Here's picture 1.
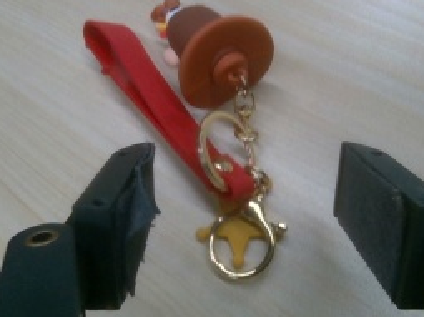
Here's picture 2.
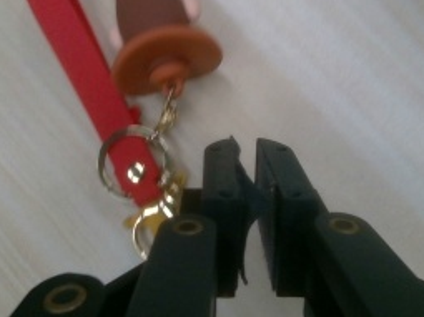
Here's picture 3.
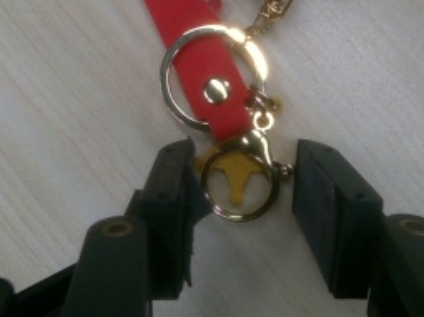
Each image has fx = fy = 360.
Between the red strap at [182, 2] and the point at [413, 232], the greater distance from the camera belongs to the red strap at [182, 2].
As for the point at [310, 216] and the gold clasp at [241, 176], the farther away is the gold clasp at [241, 176].
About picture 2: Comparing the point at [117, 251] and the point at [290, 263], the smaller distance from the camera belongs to the point at [290, 263].
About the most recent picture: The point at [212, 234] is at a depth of 0.115 m.
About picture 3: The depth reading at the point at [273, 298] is 0.115 m.
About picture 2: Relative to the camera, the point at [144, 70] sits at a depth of 0.127 m.
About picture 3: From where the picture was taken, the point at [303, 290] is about 0.114 m away.
